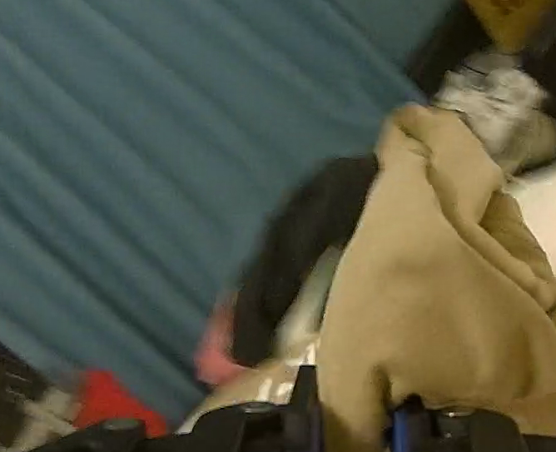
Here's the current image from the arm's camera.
Query: How far from the camera would you say the spot at (80, 295) is?
Result: 1.41 metres
Query: How far from the camera would you say the spot at (167, 12) is?
Result: 1.40 metres
Query: How far from the camera would you say the spot at (33, 208) is?
Result: 1.40 metres
Query: How far from the camera would you say the spot at (547, 203) is?
Result: 0.45 metres
